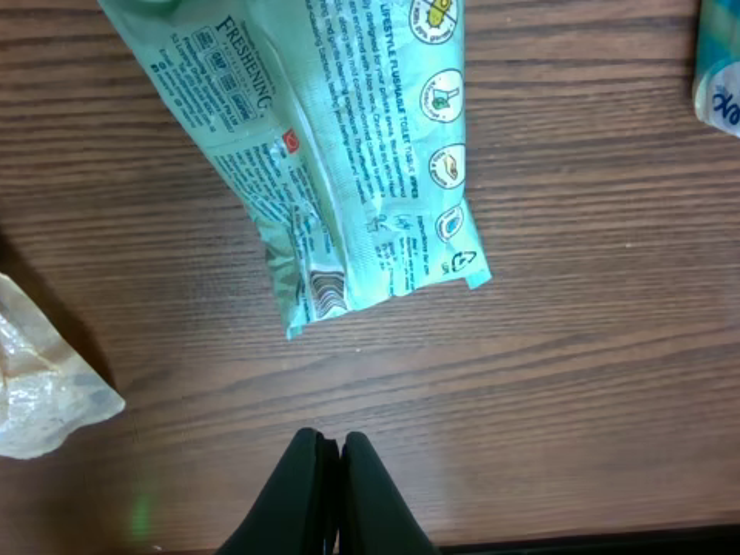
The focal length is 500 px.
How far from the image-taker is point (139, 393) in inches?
8.76

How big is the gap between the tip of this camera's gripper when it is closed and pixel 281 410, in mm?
152

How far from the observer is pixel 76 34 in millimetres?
127

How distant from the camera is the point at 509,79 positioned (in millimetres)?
148

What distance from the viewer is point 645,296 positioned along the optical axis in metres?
0.212

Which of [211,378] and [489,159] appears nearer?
[489,159]

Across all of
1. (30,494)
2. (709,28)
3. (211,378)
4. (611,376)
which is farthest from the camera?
(30,494)

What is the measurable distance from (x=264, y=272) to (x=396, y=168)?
0.261ft

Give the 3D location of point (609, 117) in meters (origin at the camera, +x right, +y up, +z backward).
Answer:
(0.073, 0.049, -0.159)

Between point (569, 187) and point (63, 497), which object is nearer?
point (569, 187)

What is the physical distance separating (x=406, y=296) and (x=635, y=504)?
24.7 cm

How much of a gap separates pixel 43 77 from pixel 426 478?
26.5 cm

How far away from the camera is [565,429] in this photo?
10.61 inches

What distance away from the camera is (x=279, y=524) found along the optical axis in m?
0.059

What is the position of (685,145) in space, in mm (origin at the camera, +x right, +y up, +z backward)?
(101, 42, -168)

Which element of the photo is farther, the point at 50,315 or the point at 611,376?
the point at 611,376

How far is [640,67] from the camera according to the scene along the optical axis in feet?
0.493

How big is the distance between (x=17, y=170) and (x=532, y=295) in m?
0.189

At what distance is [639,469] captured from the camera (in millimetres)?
303

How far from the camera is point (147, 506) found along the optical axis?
0.289 meters

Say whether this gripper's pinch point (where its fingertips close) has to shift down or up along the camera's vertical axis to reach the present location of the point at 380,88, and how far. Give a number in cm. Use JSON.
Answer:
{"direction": "up", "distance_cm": 7.6}

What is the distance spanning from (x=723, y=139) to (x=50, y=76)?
0.677ft

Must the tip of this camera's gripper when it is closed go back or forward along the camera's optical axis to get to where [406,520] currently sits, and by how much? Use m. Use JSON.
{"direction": "back", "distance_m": 0.032}

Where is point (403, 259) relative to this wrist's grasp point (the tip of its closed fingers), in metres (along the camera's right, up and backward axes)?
(0.018, 0.039, -0.053)

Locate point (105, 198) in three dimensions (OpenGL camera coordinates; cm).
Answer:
(-8.7, 2.6, -15.9)

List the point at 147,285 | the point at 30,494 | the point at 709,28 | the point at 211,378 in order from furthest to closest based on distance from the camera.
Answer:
the point at 30,494 → the point at 211,378 → the point at 147,285 → the point at 709,28

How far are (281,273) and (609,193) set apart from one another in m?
0.115
